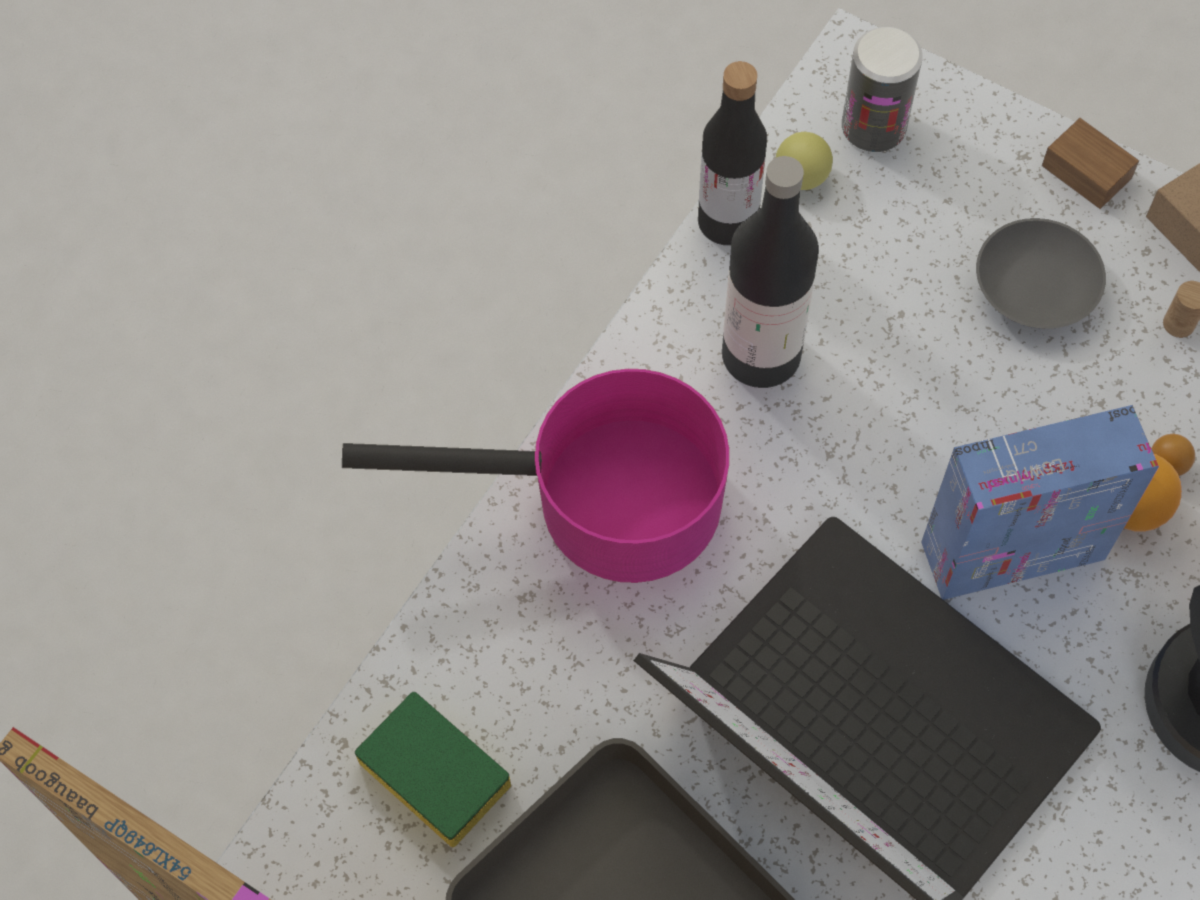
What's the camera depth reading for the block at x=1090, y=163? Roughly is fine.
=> roughly 6 ft
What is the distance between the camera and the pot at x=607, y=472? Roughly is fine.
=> roughly 6 ft
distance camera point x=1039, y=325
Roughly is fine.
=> roughly 6 ft
